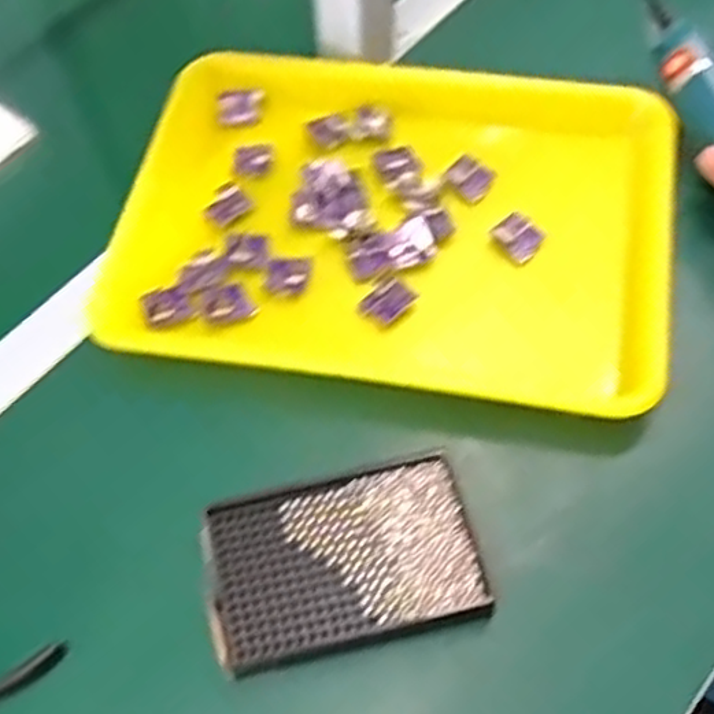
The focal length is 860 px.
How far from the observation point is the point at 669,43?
570 millimetres

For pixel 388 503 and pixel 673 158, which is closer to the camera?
pixel 388 503

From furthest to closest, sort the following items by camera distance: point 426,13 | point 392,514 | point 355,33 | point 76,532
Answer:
point 426,13
point 355,33
point 76,532
point 392,514

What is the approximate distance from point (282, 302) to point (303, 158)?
11.8cm

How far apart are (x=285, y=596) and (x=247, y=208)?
0.860ft

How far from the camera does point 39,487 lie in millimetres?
518

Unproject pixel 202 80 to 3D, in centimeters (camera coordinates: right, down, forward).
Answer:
(-10.8, -19.0, 61.6)

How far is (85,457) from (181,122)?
241 mm

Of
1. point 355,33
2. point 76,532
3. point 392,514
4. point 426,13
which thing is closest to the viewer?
point 392,514

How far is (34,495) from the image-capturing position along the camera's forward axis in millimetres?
516

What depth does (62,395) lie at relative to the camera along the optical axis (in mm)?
536

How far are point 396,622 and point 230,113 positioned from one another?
374 mm

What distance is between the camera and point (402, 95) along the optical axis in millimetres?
599

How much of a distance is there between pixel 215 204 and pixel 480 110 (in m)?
0.186

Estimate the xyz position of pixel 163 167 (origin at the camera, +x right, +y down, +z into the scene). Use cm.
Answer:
(-13.1, -12.6, 59.4)

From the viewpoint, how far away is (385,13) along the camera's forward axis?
2.009ft

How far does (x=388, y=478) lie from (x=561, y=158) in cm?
25.3

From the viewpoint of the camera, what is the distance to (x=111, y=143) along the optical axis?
1067mm

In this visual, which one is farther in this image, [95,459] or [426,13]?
[426,13]

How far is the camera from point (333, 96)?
61.0 cm

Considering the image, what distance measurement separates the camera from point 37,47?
991 mm

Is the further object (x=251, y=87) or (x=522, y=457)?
(x=251, y=87)

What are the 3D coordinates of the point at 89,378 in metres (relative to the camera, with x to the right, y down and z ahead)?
(-0.170, 0.015, 0.545)
